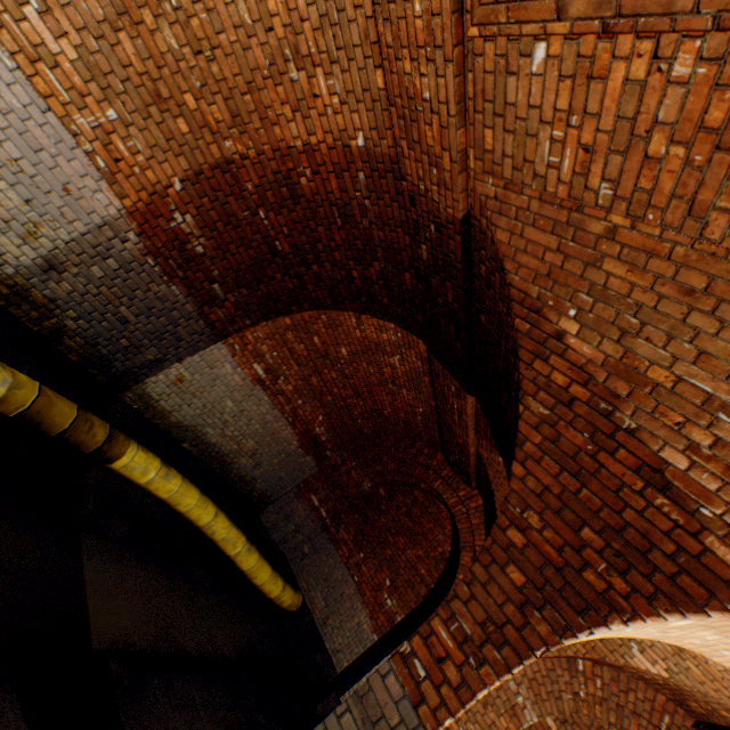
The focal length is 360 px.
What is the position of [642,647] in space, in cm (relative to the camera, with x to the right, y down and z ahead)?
(353, 359, 464)

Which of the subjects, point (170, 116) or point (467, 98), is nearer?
point (467, 98)

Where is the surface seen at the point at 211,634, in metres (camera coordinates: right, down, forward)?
(-2.15, 3.78, 5.11)

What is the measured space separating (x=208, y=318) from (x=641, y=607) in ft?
17.8

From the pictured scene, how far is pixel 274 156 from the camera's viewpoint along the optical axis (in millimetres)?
4094

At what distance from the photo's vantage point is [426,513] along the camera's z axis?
8.41 metres

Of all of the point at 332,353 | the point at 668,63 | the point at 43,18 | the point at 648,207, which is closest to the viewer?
the point at 668,63

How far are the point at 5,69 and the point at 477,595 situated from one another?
18.6 feet

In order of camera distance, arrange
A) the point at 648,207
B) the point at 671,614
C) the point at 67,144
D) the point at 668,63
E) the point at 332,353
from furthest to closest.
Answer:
the point at 332,353, the point at 67,144, the point at 671,614, the point at 648,207, the point at 668,63

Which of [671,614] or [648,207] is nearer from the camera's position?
[648,207]

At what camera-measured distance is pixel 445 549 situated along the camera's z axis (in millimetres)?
7852

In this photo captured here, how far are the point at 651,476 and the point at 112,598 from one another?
16.7ft

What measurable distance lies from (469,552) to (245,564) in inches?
167

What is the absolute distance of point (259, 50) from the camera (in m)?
3.38

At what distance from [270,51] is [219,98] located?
71cm

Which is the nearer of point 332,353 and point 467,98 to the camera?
point 467,98

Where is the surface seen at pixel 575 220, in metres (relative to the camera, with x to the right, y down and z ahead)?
(1.35, -0.93, 2.35)

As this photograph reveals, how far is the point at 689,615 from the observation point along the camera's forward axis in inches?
80.8

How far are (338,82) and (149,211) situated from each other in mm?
2497

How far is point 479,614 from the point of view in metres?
2.55

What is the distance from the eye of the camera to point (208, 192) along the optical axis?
429 cm

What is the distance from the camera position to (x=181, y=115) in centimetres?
374

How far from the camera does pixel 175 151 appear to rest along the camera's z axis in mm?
3922
